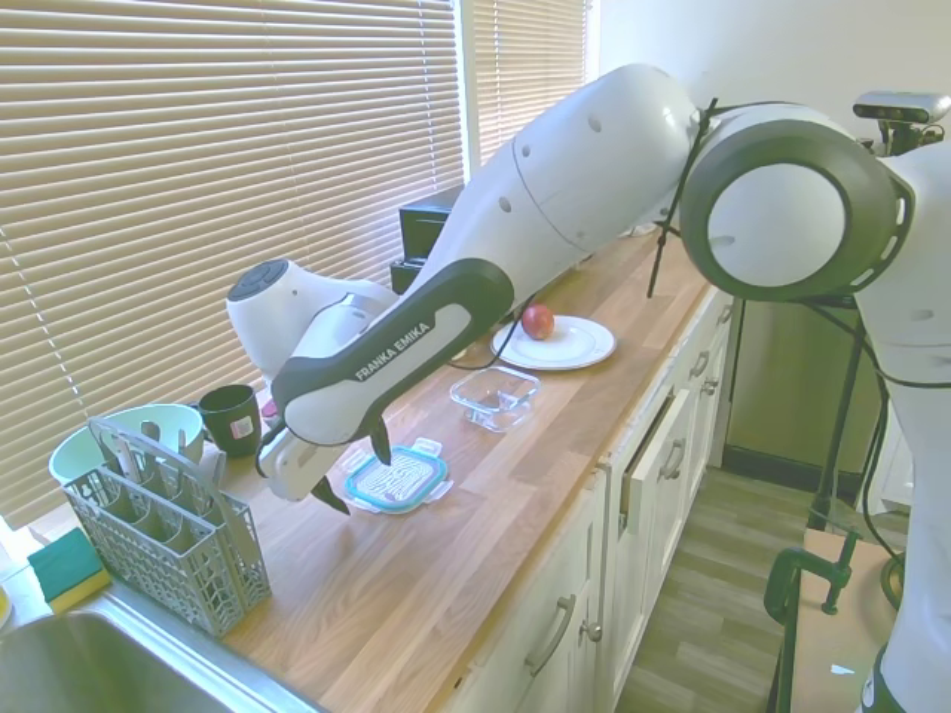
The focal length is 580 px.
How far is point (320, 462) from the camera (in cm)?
69.4
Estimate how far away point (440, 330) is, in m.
0.45
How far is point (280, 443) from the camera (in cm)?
65.0
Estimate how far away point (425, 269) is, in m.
0.45
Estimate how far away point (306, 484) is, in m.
0.68
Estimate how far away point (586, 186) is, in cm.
39.9
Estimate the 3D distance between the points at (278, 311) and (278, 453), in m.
0.17
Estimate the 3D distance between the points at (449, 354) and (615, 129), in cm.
20.2
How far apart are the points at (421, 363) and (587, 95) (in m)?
0.23
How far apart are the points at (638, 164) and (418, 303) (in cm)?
18.3
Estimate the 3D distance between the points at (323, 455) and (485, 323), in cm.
34.4
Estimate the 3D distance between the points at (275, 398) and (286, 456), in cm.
14.8
